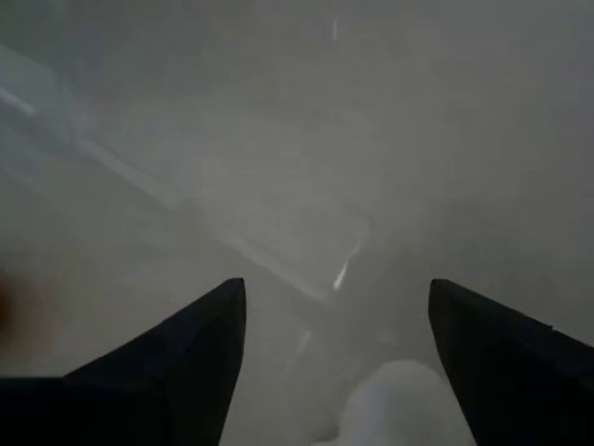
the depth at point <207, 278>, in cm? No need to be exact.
20
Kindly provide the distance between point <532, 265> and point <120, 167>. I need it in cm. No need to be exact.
20
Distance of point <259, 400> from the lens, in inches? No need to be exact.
7
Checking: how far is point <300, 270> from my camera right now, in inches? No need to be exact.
7
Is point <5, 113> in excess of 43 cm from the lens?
No
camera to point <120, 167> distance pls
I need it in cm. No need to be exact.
22
